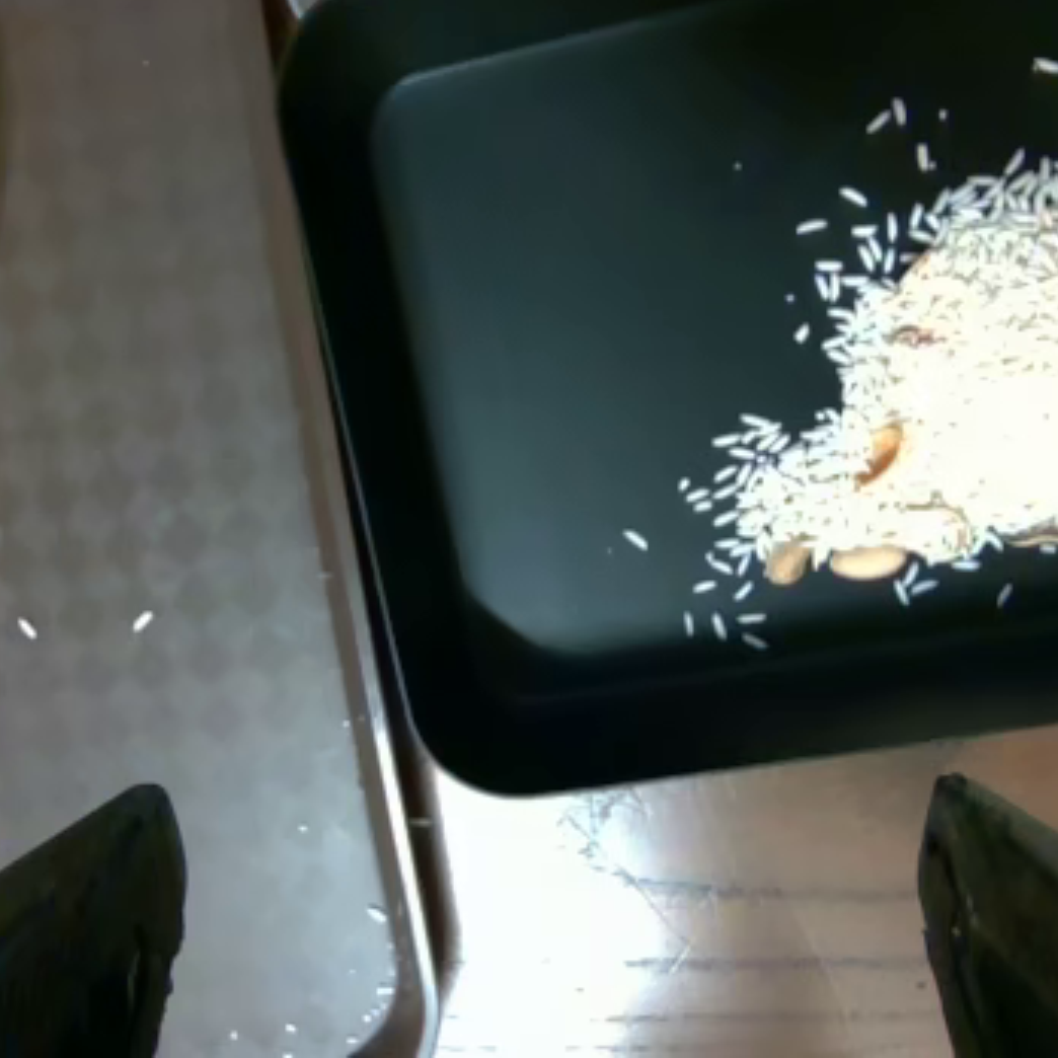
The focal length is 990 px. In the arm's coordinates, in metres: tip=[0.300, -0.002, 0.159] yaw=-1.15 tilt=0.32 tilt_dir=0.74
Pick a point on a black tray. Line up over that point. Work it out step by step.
Black tray: at (579, 129)
Going straight down, the gripper lands at: (601, 562)
Offset right in the image ≈ -0.008 m
Offset up in the image ≈ 0.110 m
Image right, in the arm's axes = (cos(yaw), sin(yaw)) = (cos(-1.15), sin(-1.15)) = (0.408, -0.913)
Image up, in the arm's axes = (-sin(yaw), cos(yaw)) = (0.913, 0.408)
Move = offset right × image right + offset up × image up = -0.008 × (0.408, -0.913) + 0.110 × (0.913, 0.408) = (0.097, 0.052) m
Target = tip + move = (0.300, -0.002) + (0.097, 0.052) = (0.397, 0.050) m
Length of the move = √(0.097² + 0.052²) = 0.110 m
Already lined up (within 0.02 m)? 0.110 ≥ 0.02, so no
